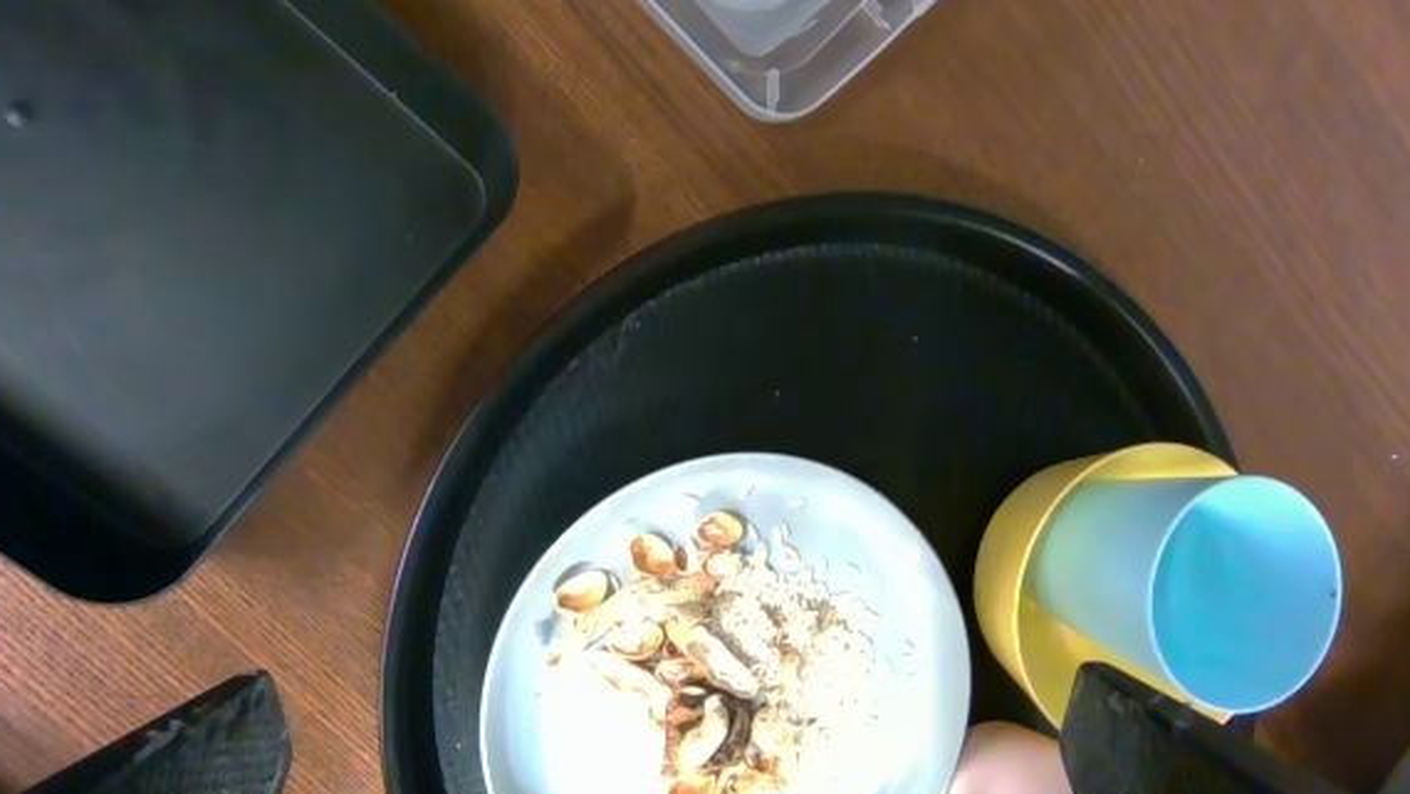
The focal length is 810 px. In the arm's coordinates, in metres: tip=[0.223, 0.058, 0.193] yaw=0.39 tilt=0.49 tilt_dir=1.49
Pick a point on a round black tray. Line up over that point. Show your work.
Round black tray: pixel (829, 352)
Where the gripper would land: (548, 505)
Gap right in the image ≈ 0.109 m
Gap up in the image ≈ 0.058 m
Image right, in the arm's axes = (cos(yaw), sin(yaw)) = (cos(0.39), sin(0.39)) = (0.925, 0.380)
Image up, in the arm's axes = (-sin(yaw), cos(yaw)) = (-0.380, 0.925)
Move = gap right * image right + gap up * image up = 0.109 * (0.925, 0.380) + 0.058 * (-0.380, 0.925) = (0.079, 0.095) m
New position = tip + move = (0.223, 0.058) + (0.079, 0.095) = (0.302, 0.153) m
Length of the move = sqrt(0.079^2 + 0.095^2) = 0.124 m
Lined up before moving (within 0.02 m)? 0.124 >= 0.02, so no
